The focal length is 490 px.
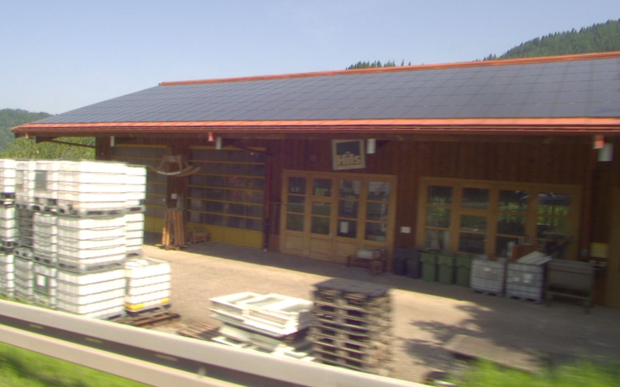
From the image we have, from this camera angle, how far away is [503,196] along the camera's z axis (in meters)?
17.1

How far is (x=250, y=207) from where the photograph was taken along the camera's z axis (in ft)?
88.2

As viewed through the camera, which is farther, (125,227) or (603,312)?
(603,312)

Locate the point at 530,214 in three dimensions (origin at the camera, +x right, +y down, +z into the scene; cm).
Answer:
(728, 67, 1674)

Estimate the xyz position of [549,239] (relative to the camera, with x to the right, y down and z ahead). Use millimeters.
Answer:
(7832, 1451, 16589)

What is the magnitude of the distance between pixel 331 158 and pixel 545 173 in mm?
7774

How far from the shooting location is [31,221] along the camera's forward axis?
12.0 metres

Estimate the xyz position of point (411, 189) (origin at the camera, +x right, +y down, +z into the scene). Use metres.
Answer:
(3.79, -0.15, 18.58)

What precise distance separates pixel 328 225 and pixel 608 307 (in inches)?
460

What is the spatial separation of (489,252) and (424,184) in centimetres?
323

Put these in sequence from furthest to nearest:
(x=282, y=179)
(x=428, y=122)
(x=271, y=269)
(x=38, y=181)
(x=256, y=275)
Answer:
(x=282, y=179)
(x=271, y=269)
(x=256, y=275)
(x=428, y=122)
(x=38, y=181)

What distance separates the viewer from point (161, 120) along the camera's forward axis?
20199mm

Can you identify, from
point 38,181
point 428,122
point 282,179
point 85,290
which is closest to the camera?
point 85,290

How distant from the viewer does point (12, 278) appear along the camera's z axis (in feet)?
38.6

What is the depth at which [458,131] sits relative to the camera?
44.6 feet

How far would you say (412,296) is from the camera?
1569 centimetres

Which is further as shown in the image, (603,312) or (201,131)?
(201,131)

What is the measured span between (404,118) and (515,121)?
3.11 metres

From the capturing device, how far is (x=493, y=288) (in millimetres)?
16046

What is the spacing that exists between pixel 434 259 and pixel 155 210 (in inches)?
593

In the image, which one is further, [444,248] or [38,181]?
[444,248]

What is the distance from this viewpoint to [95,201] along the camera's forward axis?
33.1ft

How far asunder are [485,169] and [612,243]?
4.29 meters
